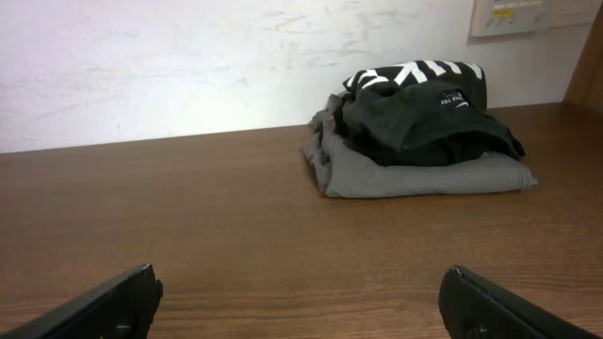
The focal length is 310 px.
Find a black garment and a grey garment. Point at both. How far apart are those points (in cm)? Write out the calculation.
Black garment: pixel (415, 123), depth ≈ 38.9 cm
Grey garment: pixel (350, 177), depth ≈ 38.5 cm
Offset in the image plane ≈ 10.8 cm
Depth offset = 38.9 − 38.5 = 0.4 cm
Distance = √(offset in the image plane² + depth offset²) = √(10.8² + 0.4²) = 10.8 cm
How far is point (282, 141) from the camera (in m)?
0.560
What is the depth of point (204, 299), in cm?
28.5
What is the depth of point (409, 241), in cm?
32.6
